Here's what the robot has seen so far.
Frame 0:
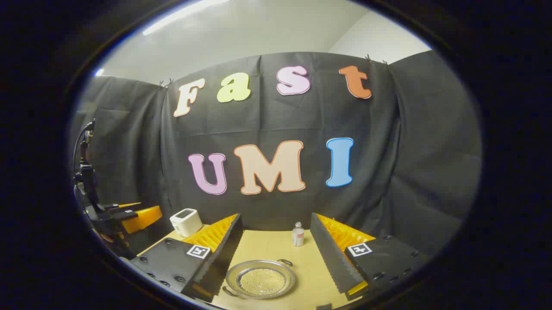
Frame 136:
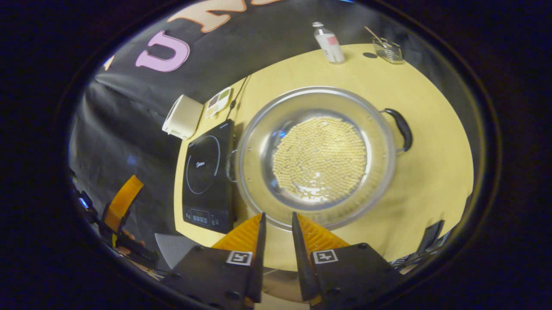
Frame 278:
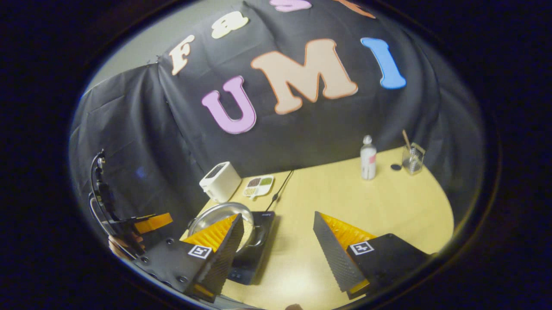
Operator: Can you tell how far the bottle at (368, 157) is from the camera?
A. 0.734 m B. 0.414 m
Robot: B
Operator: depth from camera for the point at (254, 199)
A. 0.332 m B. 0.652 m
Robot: B
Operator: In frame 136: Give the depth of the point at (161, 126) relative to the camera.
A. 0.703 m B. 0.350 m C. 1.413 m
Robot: A
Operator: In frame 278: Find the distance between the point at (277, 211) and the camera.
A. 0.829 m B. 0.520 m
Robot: B
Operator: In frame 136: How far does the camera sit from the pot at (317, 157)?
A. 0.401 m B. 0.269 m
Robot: B
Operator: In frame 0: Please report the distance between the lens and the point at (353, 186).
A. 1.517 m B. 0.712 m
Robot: B
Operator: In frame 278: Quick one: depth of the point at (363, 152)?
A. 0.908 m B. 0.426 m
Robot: B
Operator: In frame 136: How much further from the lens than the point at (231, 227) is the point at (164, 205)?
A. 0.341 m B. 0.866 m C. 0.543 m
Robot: A
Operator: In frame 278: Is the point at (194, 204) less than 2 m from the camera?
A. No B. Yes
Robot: B
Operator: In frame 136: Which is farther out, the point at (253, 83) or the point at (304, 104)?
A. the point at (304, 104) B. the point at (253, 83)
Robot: B
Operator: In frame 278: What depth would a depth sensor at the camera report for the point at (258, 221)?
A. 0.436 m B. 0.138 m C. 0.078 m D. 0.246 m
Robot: A
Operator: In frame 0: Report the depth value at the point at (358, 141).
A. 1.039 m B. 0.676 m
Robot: B
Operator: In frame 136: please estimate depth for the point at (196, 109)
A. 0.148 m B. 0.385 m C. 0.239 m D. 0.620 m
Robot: D
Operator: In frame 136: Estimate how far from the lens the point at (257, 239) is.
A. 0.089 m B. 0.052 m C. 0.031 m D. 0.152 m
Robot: A
